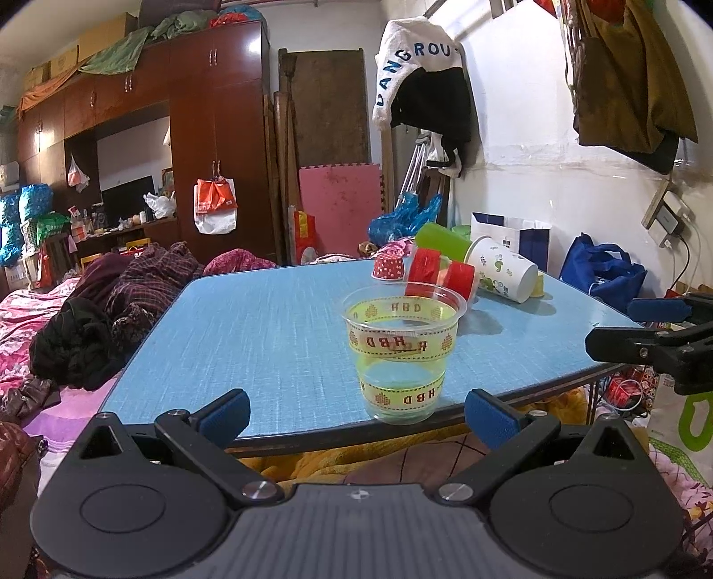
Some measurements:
Determine whether the surface at <227, 323> or the surface at <631, 243> is closer to the camera. the surface at <227, 323>
Tell me the distance between the surface at <330, 369> and the surface at <575, 152>. Measure in cm. approx. 97.3 cm
I need to know: is the surface at <330, 369> over 48 cm from the camera? no
Quick one: depth of the surface at <423, 104>, in cm? approx. 120.8 cm
Estimate the camera's range to the surface at <564, 202>. Measure in cm. approx. 84.5 cm
If you stretched a string from the surface at <564, 202> straight to the surface at <422, 150>, how long would it be, in cm? approx. 116.3 cm
